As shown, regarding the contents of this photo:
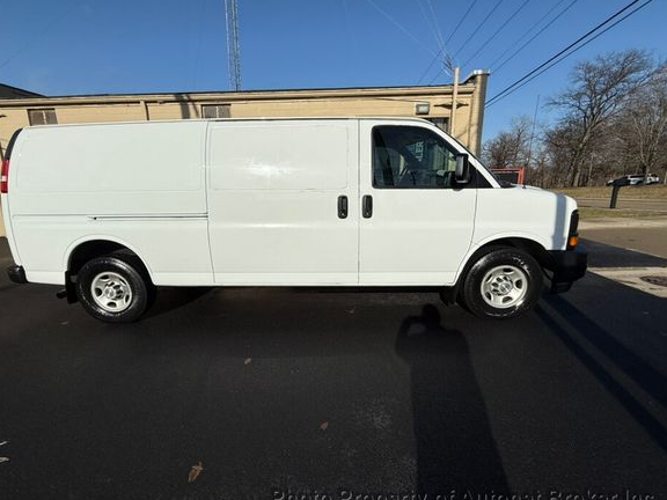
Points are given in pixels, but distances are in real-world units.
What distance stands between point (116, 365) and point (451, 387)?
3.02 metres

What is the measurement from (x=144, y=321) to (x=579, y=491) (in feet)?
14.2

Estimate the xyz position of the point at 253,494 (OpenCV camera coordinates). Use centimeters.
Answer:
(-44, 133, 189)

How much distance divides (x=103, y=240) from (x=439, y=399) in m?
3.88

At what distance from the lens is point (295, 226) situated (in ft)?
12.4

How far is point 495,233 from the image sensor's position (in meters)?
3.86

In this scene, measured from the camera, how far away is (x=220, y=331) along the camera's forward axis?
3888 mm

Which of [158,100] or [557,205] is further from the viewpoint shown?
[158,100]

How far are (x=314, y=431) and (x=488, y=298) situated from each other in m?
2.66

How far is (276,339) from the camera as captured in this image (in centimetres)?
368

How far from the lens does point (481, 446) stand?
7.33 feet

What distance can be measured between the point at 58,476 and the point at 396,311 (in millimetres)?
3407

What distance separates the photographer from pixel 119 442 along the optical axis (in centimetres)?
225

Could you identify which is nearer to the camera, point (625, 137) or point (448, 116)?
point (448, 116)

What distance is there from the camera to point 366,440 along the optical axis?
89.8 inches

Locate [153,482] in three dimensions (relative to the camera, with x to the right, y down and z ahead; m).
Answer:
(-1.02, 1.32, 1.96)

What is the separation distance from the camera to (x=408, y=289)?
489cm

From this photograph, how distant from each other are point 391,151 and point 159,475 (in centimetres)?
342

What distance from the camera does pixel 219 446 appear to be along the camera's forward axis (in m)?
2.22

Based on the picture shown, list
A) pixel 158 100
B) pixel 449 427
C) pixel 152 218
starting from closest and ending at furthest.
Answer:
pixel 449 427 → pixel 152 218 → pixel 158 100

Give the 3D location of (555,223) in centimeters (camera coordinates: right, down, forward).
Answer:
(247, -29, 389)

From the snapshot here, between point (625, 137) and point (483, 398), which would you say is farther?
point (625, 137)

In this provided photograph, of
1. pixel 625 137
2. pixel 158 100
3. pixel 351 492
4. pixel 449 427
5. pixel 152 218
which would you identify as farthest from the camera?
pixel 625 137
